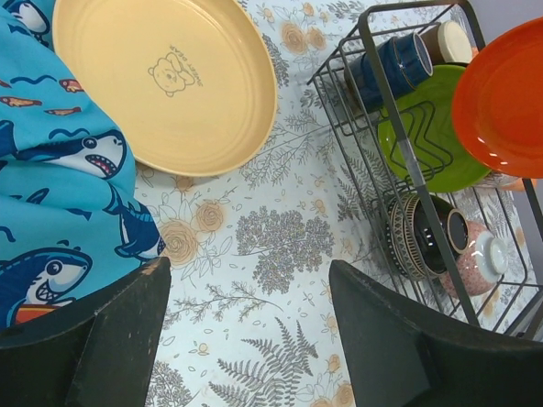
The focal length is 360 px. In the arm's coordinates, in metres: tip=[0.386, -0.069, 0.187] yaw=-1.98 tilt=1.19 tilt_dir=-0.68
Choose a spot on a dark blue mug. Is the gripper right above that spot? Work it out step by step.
Dark blue mug: at (404, 57)
Spot straight below the gripper: (133, 284)
Offset right in the image ≈ 0.230 m
Offset up in the image ≈ 0.239 m
Image right, in the arm's axes = (cos(yaw), sin(yaw)) = (cos(-1.98), sin(-1.98)) = (-0.398, -0.917)
Image up, in the arm's axes = (-sin(yaw), cos(yaw)) = (0.917, -0.398)
Move = offset right * image right + offset up * image up = 0.230 * (-0.398, -0.917) + 0.239 * (0.917, -0.398) = (0.128, -0.306) m
Goal = tip + move = (0.386, -0.069) + (0.128, -0.306) = (0.514, -0.375) m
Distance to move = sqrt(0.128^2 + (-0.306)^2) = 0.332 m
Lined up (within 0.02 m)? 0.332 >= 0.02, so no
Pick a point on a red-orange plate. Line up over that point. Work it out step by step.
Red-orange plate: at (503, 100)
Spot straight below the gripper: (133, 284)
Offset right in the image ≈ 0.295 m
Offset up in the image ≈ 0.182 m
Image right, in the arm's axes = (cos(yaw), sin(yaw)) = (cos(-1.98), sin(-1.98)) = (-0.398, -0.917)
Image up, in the arm's axes = (-sin(yaw), cos(yaw)) = (0.917, -0.398)
Move = offset right * image right + offset up * image up = 0.295 * (-0.398, -0.917) + 0.182 * (0.917, -0.398) = (0.049, -0.343) m
Goal = tip + move = (0.386, -0.069) + (0.049, -0.343) = (0.435, -0.412) m
Distance to move = sqrt(0.049^2 + (-0.343)^2) = 0.346 m
Lined up before moving (within 0.02 m)? 0.346 >= 0.02, so no
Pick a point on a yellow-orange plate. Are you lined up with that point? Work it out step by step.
Yellow-orange plate: at (179, 71)
Spot straight below the gripper: (133, 284)
Offset right in the image ≈ 0.022 m
Offset up in the image ≈ 0.194 m
Image right, in the arm's axes = (cos(yaw), sin(yaw)) = (cos(-1.98), sin(-1.98)) = (-0.398, -0.917)
Image up, in the arm's axes = (-sin(yaw), cos(yaw)) = (0.917, -0.398)
Move = offset right * image right + offset up * image up = 0.022 * (-0.398, -0.917) + 0.194 * (0.917, -0.398) = (0.169, -0.097) m
Goal = tip + move = (0.386, -0.069) + (0.169, -0.097) = (0.555, -0.166) m
Distance to move = sqrt(0.169^2 + (-0.097)^2) = 0.195 m
Lined up (within 0.02 m)? 0.195 >= 0.02, so no
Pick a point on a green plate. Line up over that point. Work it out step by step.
Green plate: at (431, 135)
Spot straight below the gripper: (133, 284)
Offset right in the image ≈ 0.314 m
Offset up in the image ≈ 0.185 m
Image right, in the arm's axes = (cos(yaw), sin(yaw)) = (cos(-1.98), sin(-1.98)) = (-0.398, -0.917)
Image up, in the arm's axes = (-sin(yaw), cos(yaw)) = (0.917, -0.398)
Move = offset right * image right + offset up * image up = 0.314 * (-0.398, -0.917) + 0.185 * (0.917, -0.398) = (0.045, -0.362) m
Goal = tip + move = (0.386, -0.069) + (0.045, -0.362) = (0.431, -0.431) m
Distance to move = sqrt(0.045^2 + (-0.362)^2) = 0.365 m
Lined up before moving (within 0.02 m)? 0.365 >= 0.02, so no
